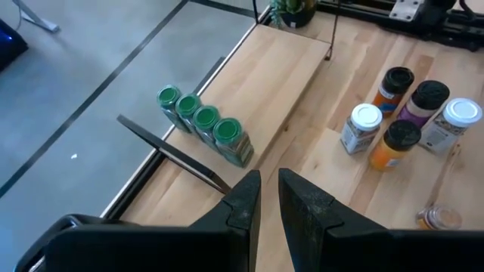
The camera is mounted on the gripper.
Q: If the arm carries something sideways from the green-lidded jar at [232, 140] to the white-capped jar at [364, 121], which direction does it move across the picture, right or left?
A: right
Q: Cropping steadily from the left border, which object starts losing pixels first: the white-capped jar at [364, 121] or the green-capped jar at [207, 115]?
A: the green-capped jar
